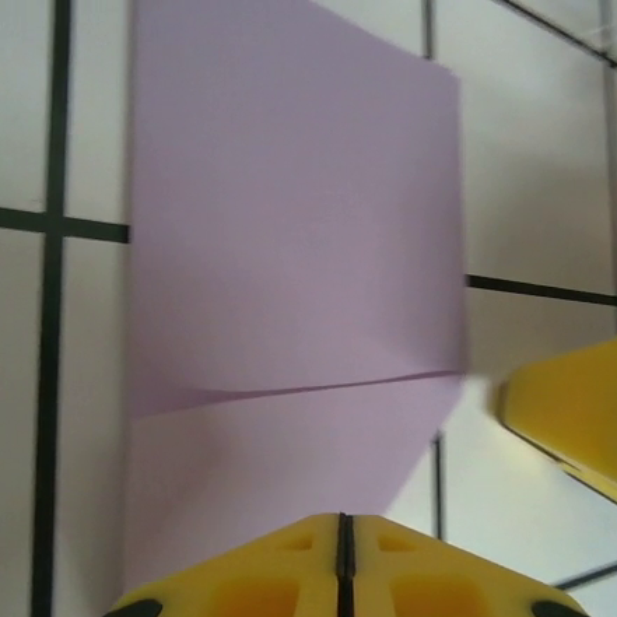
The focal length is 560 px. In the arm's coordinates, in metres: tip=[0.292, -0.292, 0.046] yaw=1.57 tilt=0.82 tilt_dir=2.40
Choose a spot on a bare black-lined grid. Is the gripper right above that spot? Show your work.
Bare black-lined grid: pixel (51, 223)
Spot straight below the gripper: (247, 505)
Error right in the picture ≈ -0.043 m
Error up in the picture ≈ 0.057 m
Picture right, in the arm's axes = (cos(yaw), sin(yaw)) = (cos(1.57), sin(1.57)) = (0.001, 1.000)
Picture up, in the arm's axes = (-sin(yaw), cos(yaw)) = (-1.000, 0.001)
Move = error right × picture right + error up × picture up = -0.043 × (0.001, 1.000) + 0.057 × (-1.000, 0.001) = (-0.057, -0.043) m
Target = tip + move = (0.292, -0.292) + (-0.057, -0.043) = (0.235, -0.335) m
Length of the move = √((-0.057)² + (-0.043)²) = 0.071 m
Lined up (within 0.02 m)? 0.071 ≥ 0.02, so no
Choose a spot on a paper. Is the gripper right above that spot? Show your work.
Paper: pixel (295, 252)
Spot straight below the gripper: (247, 505)
Error right in the picture ≈ 0.011 m
Error up in the picture ≈ 0.060 m
Picture right, in the arm's axes = (cos(yaw), sin(yaw)) = (cos(1.57), sin(1.57)) = (0.001, 1.000)
Picture up, in the arm's axes = (-sin(yaw), cos(yaw)) = (-1.000, 0.001)
Move = error right × picture right + error up × picture up = 0.011 × (0.001, 1.000) + 0.060 × (-1.000, 0.001) = (-0.060, 0.011) m
Target = tip + move = (0.292, -0.292) + (-0.060, 0.011) = (0.232, -0.281) m
Length of the move = √((-0.060)² + 0.011²) = 0.061 m
Lined up (within 0.02 m)? 0.061 ≥ 0.02, so no
